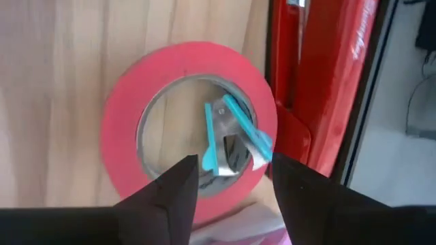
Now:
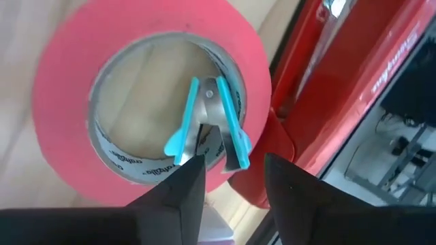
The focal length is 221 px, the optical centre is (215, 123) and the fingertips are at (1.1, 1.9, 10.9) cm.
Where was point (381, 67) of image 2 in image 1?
[353, 36]
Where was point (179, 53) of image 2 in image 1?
[188, 90]
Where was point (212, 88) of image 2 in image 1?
[222, 106]
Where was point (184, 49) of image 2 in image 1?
[191, 86]
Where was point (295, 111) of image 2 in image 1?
[298, 98]
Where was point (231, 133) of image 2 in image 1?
[249, 135]
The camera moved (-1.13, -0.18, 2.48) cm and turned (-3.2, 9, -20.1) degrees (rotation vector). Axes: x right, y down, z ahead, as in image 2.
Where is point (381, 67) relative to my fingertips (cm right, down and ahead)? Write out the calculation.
Match in image 1: (353, 36)
Lens distortion: small
Without the rotation = (353, 36) rotated by (3.2, -9, 20.1) degrees = (332, 74)
Disparity in x = 332 - 381 = -49 px
Pixels from centre = 332 - 215 = 117 px
Depth = (focal length * move right - pixels from centre * move ahead) / disparity = (221 * (-1.13) - 117 * 2.48) / (-49) = (-249.73 - 290.16) / (-49) = -539.89 / (-49) = 11.0 cm
Right of the camera = (x - centre x) * depth / focal length = (381 - 215) * 11.0 / 221 = 8.3 cm
Down from the camera = (y - centre y) * depth / focal length = (67 - 123) * 11.0 / 221 = -2.8 cm
From the fingertips = (right, down, depth) - fingertips = (8.3, -2.8, 11.0) - (1.1, 1.9, 10.9) = (7.2, -4.7, 0.1) cm
Between the fingers? no
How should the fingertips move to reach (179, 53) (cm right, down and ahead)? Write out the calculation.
Match in image 1: (188, 90)
Lens distortion: small
Without the rotation = (188, 90) rotated by (3.2, -9, 20.1) degrees = (168, 63)
Disparity in x = 168 - 179 = -11 px
Pixels from centre = 168 - 215 = -47 px
Depth = (focal length * move right - pixels from centre * move ahead) / disparity = (221 * (-1.13) - (-47) * 2.48) / (-11) = (-249.73 - (-116.56)) / (-11) = -133.17 / (-11) = 12.1 cm
Right of the camera = (x - centre x) * depth / focal length = (179 - 215) * 12.1 / 221 = -2.0 cm
Down from the camera = (y - centre y) * depth / focal length = (53 - 123) * 12.1 / 221 = -3.8 cm
From the fingertips = (right, down, depth) - fingertips = (-2.0, -3.8, 12.1) - (1.1, 1.9, 10.9) = (-3.1, -5.7, 1.2) cm
Between the fingers? no
